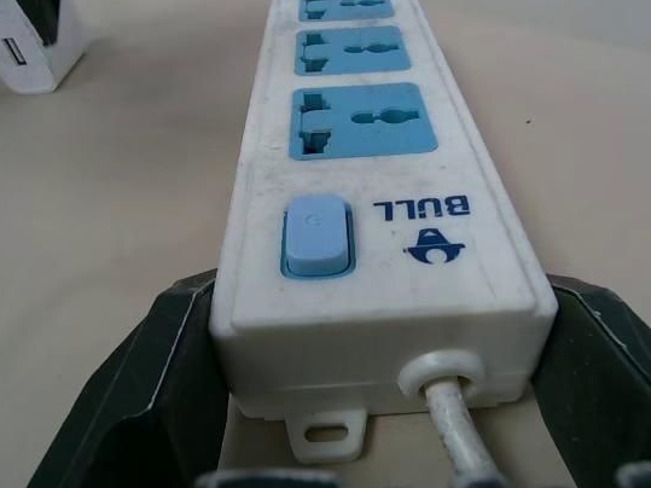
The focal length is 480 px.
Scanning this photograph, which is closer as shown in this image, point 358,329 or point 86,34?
point 358,329

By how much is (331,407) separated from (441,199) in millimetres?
43

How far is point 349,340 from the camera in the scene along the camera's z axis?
0.242 ft

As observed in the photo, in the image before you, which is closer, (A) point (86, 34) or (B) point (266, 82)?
(B) point (266, 82)

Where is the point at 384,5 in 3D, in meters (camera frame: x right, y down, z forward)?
(0.021, -0.084, 0.165)

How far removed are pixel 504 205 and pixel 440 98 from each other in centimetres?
4.2

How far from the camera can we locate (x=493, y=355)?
7.7 cm

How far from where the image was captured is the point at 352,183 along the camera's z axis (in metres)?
0.09

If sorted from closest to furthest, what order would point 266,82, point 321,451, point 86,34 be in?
point 321,451, point 266,82, point 86,34

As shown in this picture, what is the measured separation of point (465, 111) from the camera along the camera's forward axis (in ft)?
0.37

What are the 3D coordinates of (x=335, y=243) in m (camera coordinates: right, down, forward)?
(0.002, 0.000, 0.078)

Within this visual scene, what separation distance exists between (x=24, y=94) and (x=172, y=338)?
201mm

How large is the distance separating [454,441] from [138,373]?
48 mm

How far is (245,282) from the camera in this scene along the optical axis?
77 millimetres

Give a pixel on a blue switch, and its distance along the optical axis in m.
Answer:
[314, 236], 0.080 m

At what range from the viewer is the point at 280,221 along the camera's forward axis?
0.09 m

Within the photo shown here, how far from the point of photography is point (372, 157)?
10.0cm

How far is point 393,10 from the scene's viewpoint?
0.532ft
